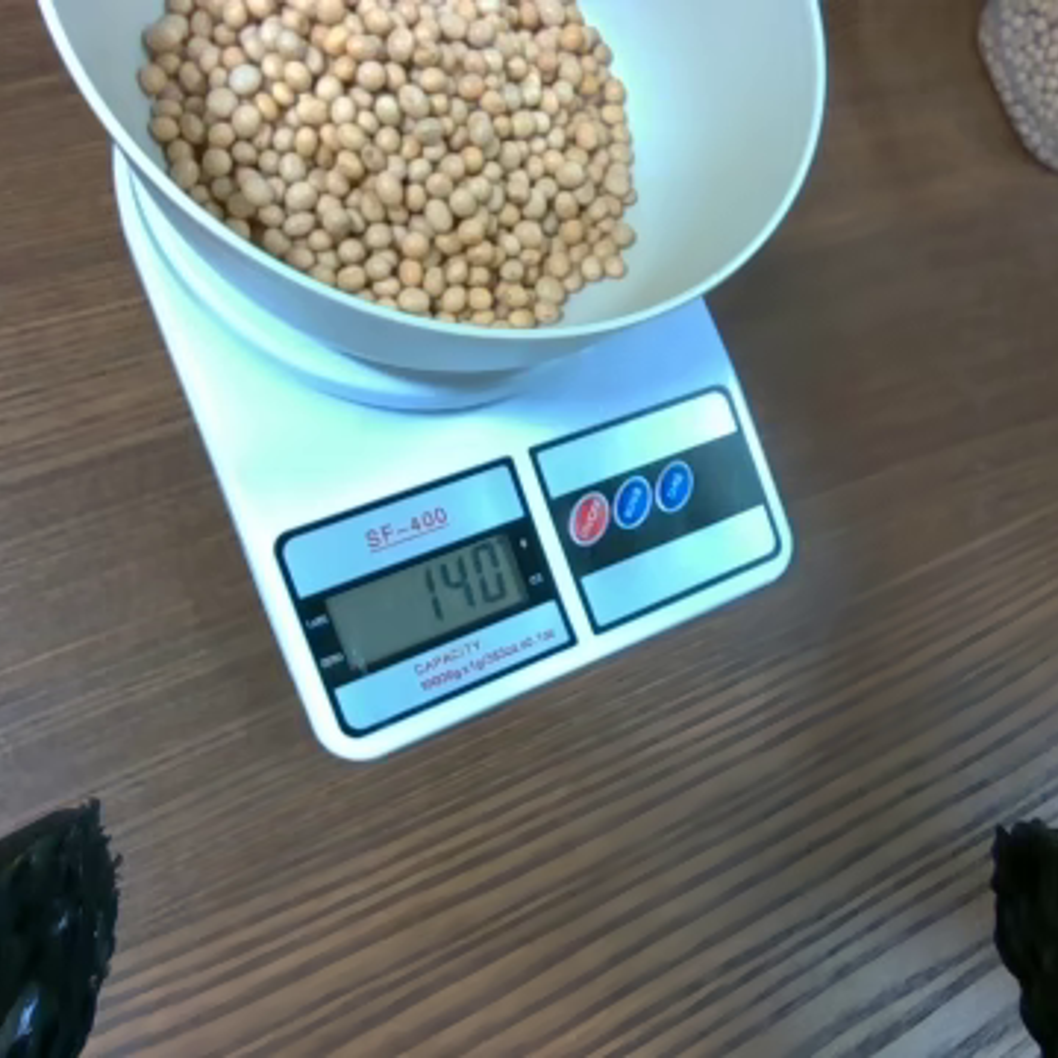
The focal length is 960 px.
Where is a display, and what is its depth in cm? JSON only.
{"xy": [436, 598], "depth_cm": 25.5}
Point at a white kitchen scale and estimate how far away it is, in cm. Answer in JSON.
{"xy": [501, 518], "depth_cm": 26.3}
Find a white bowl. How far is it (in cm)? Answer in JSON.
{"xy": [715, 57], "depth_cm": 25.1}
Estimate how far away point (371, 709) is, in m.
0.246
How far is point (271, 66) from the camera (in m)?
0.222
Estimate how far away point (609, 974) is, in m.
0.268
